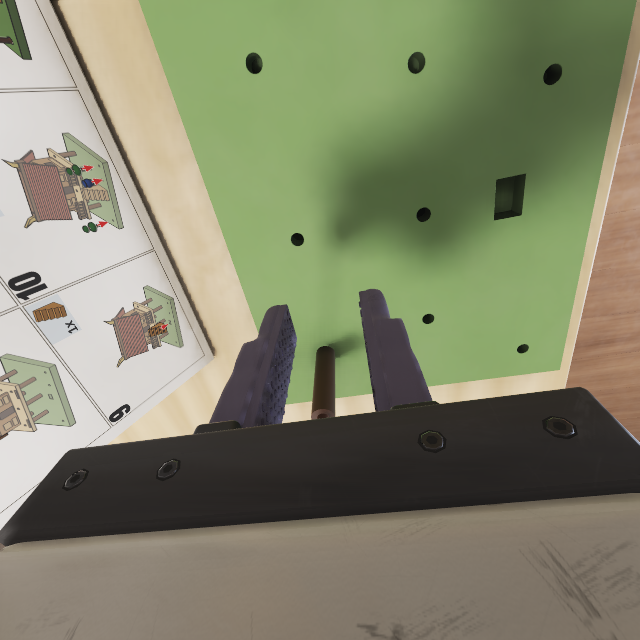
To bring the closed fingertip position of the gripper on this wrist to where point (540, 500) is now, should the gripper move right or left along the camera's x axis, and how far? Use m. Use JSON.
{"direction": "right", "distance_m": 0.029}

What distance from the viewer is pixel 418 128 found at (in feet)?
0.609

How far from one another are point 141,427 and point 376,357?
1.166 ft

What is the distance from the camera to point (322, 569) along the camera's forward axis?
0.042 metres

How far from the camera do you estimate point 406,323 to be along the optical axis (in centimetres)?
25.1

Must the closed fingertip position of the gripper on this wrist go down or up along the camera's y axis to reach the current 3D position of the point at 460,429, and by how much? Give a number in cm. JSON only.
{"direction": "down", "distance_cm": 2.2}

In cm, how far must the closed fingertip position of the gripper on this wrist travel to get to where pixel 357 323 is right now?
10.4

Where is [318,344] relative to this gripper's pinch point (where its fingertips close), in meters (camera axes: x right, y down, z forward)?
(-0.004, 0.022, 0.112)

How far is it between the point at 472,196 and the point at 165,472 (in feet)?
0.713

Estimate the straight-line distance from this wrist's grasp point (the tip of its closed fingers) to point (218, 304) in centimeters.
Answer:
15.4

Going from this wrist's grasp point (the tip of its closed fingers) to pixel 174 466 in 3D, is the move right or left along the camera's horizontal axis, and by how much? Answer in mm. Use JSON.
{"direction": "left", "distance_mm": 32}

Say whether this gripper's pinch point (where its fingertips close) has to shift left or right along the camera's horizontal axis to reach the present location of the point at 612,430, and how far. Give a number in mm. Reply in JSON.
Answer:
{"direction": "right", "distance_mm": 43}

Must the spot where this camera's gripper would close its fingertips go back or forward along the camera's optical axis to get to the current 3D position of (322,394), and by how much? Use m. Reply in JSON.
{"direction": "forward", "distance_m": 0.064}

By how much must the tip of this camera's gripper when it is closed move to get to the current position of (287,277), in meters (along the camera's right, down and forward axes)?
(-0.027, -0.029, 0.083)

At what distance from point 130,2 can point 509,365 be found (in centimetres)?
35.3

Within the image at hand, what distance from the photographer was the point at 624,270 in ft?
3.604

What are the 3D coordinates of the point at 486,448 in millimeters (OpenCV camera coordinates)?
(27, 21, 53)

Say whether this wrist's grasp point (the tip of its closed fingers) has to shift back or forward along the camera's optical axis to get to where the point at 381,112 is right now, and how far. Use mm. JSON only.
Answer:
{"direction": "forward", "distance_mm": 30}

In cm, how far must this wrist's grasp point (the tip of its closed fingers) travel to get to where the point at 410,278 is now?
10.5

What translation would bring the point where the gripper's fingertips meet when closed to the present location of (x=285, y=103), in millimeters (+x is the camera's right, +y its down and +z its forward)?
(-23, -120, 29)
